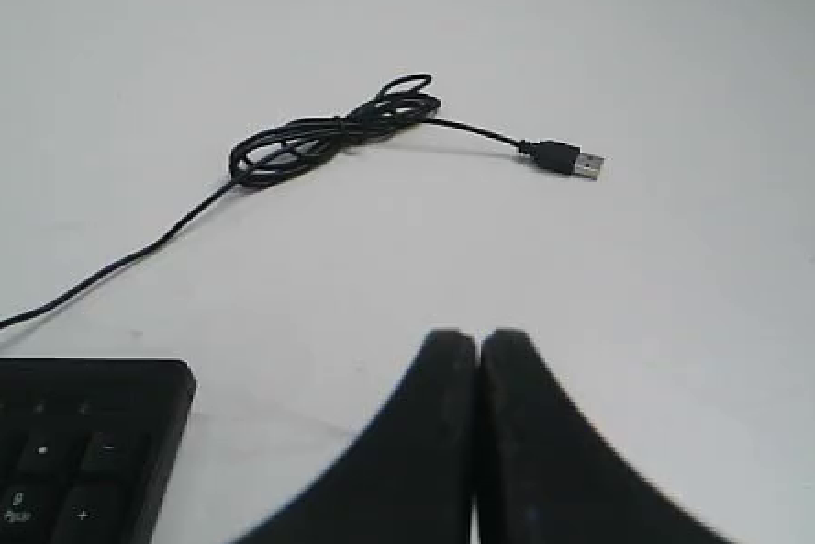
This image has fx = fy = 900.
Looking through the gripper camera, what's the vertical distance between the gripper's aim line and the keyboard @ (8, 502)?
9 cm down

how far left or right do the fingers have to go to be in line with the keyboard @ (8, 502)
13 cm to the left

